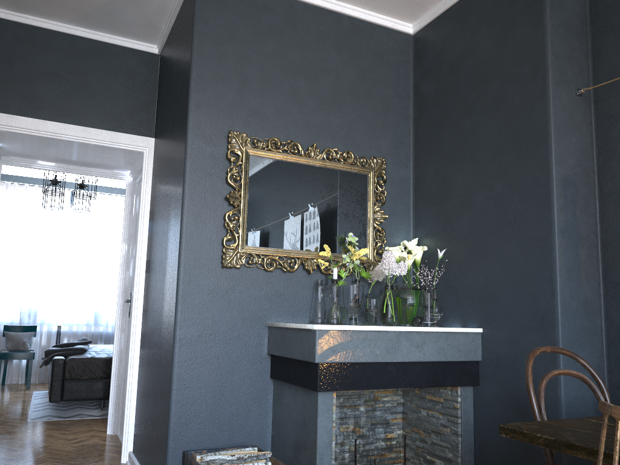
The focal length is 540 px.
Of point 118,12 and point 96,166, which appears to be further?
point 96,166

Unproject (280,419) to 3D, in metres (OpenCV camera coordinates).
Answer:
(-0.16, 0.94, 2.83)

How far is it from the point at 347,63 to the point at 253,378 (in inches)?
79.6

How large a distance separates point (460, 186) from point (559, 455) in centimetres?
149

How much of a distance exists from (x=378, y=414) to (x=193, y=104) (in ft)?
6.82

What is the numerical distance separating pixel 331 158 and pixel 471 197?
85cm

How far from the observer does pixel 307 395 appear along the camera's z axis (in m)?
2.57

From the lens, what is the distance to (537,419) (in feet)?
5.91

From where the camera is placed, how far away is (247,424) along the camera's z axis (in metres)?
2.87

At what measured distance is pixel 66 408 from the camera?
5583 millimetres

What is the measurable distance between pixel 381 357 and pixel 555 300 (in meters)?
0.84

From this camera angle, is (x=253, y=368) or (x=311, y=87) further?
(x=311, y=87)

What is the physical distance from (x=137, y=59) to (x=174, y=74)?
2.52 ft

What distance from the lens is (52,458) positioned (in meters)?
3.69

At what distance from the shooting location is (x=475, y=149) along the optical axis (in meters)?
3.03

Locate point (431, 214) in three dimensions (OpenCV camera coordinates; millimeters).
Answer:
(756, -168, 3343)

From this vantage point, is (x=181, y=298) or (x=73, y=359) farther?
(x=73, y=359)

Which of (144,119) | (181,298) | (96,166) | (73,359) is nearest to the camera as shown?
(181,298)

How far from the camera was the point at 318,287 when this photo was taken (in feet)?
10.1

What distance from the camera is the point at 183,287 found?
281 centimetres

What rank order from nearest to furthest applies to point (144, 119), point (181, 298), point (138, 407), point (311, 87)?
point (181, 298) → point (311, 87) → point (138, 407) → point (144, 119)

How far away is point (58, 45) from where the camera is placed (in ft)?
12.3

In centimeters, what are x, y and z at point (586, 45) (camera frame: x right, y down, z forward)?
(142, -100, 276)
